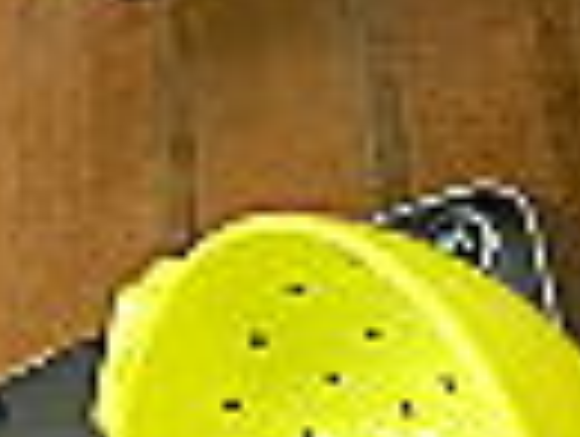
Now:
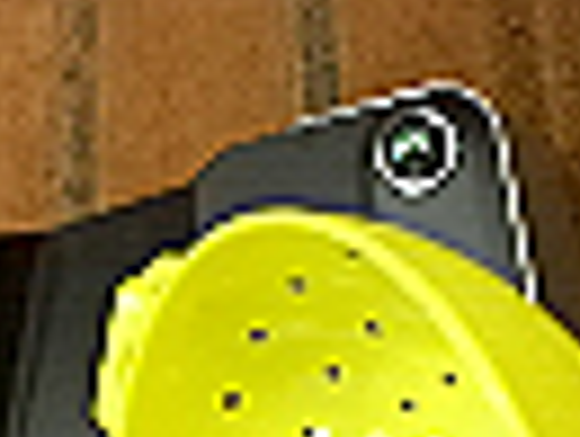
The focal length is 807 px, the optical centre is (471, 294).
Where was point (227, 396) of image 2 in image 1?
moved
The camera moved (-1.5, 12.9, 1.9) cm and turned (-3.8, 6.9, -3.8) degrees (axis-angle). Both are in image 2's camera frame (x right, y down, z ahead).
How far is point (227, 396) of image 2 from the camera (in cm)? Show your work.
Same point in image 1: it moved, so can't triangulate
Depth ≈ 18.8 cm
